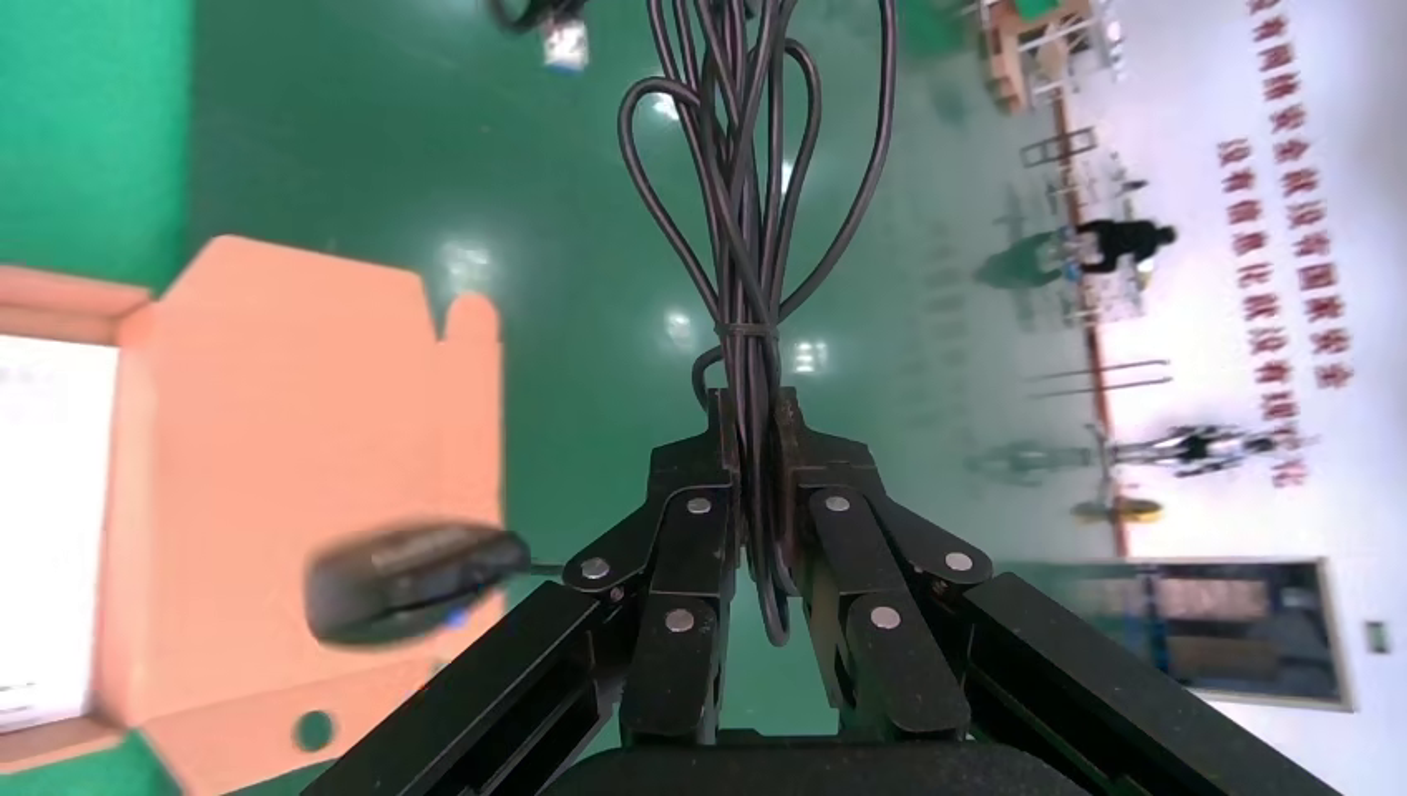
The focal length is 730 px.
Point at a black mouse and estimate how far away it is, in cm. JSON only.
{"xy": [408, 581], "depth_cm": 53.3}
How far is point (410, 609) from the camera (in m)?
0.531
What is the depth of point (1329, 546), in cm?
387.7
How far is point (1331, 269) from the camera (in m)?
3.785
